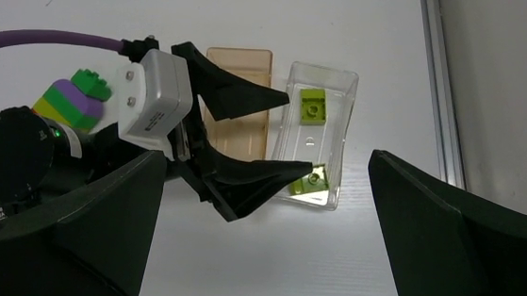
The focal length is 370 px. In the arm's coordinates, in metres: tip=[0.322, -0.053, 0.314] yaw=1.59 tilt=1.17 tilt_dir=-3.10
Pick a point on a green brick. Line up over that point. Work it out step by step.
Green brick: at (314, 112)
Where the gripper would land: (284, 201)
Gap right in the picture ≈ 0.041 m
Gap up in the picture ≈ 0.108 m
Picture right, in the arm's axes = (cos(yaw), sin(yaw)) = (cos(1.59), sin(1.59)) = (-0.019, 1.000)
Picture up, in the arm's axes = (-sin(yaw), cos(yaw)) = (-1.000, -0.019)
Move = gap right · picture right + gap up · picture up = 0.041 · (-0.019, 1.000) + 0.108 · (-1.000, -0.019) = (-0.109, 0.039) m
New position = tip + move = (0.322, -0.053) + (-0.109, 0.039) = (0.213, -0.014) m
Distance to move = √((-0.109)² + 0.039²) = 0.116 m
Lined up to begin with (within 0.02 m)? 0.116 ≥ 0.02, so no
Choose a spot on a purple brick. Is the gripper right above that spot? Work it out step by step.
Purple brick: at (90, 106)
Where the gripper would land: (284, 201)
Gap right in the picture ≈ -0.243 m
Gap up in the picture ≈ 0.116 m
Picture right, in the arm's axes = (cos(yaw), sin(yaw)) = (cos(1.59), sin(1.59)) = (-0.019, 1.000)
Picture up, in the arm's axes = (-sin(yaw), cos(yaw)) = (-1.000, -0.019)
Move = gap right · picture right + gap up · picture up = -0.243 · (-0.019, 1.000) + 0.116 · (-1.000, -0.019) = (-0.111, -0.245) m
New position = tip + move = (0.322, -0.053) + (-0.111, -0.245) = (0.211, -0.298) m
Distance to move = √((-0.111)² + (-0.245)²) = 0.269 m
Lined up (within 0.02 m)? 0.269 ≥ 0.02, so no
